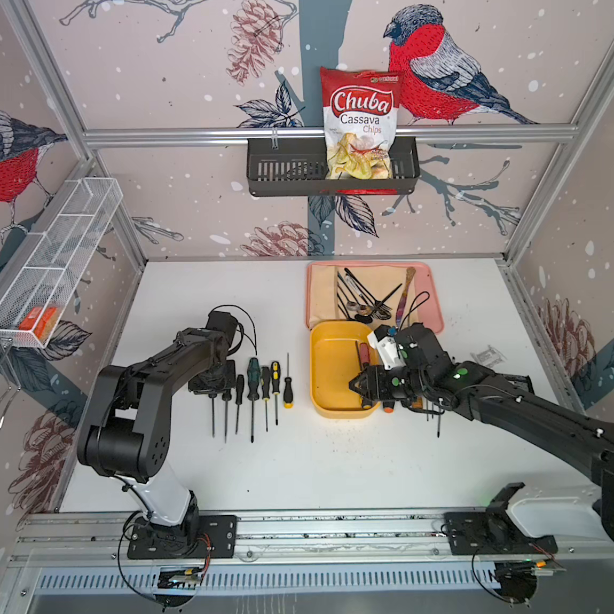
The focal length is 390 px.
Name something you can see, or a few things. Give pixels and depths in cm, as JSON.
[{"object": "large yellow black screwdriver", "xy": [276, 387], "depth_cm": 94.3}, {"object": "slim black yellow-capped screwdriver", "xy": [289, 404], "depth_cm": 90.6}, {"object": "green black handle screwdriver", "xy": [253, 396], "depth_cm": 91.8}, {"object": "black yellow screwdriver in box", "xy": [266, 394], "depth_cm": 92.9}, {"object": "black ribbed handle screwdriver", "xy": [238, 400], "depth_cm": 92.4}, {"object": "red Chuba cassava chips bag", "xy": [365, 151], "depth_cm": 86.9}]
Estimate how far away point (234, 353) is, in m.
0.846
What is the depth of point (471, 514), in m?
0.765
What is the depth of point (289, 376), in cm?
96.8
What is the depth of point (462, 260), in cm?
122.7
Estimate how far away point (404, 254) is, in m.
1.268
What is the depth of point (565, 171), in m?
1.007
